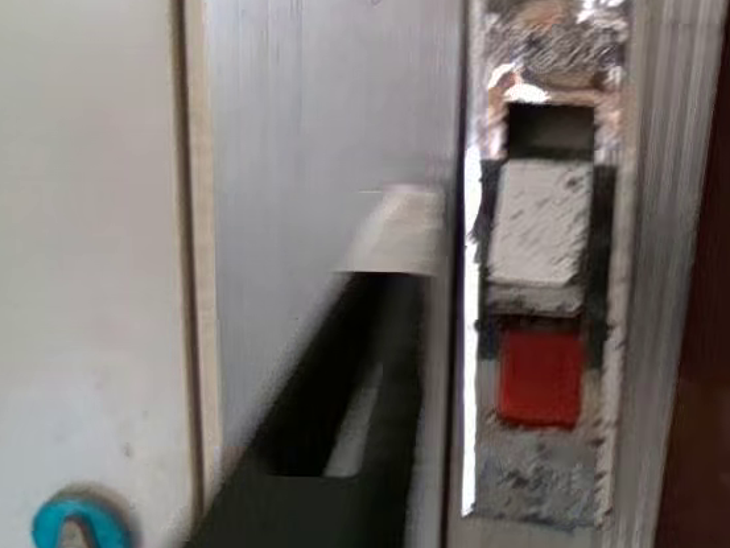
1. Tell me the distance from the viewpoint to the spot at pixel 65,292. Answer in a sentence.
That's 41.3cm.
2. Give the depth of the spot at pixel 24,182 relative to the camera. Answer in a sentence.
It's roughly 40.1cm from the lens.
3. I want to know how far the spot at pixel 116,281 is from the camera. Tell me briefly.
About 40.4cm.
